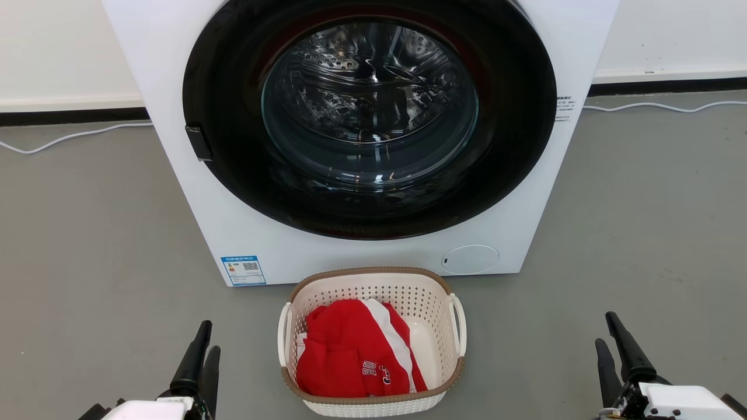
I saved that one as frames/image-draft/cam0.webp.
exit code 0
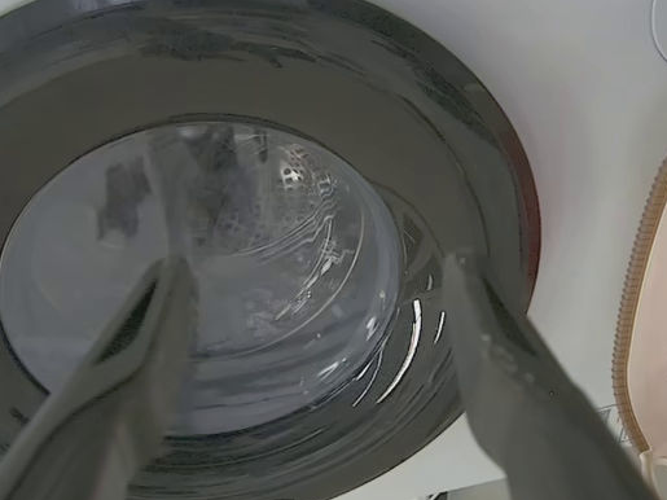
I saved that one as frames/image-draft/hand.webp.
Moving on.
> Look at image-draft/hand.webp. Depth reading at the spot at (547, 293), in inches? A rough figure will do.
20 inches
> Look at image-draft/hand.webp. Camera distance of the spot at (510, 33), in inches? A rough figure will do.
15 inches
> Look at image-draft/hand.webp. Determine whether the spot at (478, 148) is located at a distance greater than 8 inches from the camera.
yes
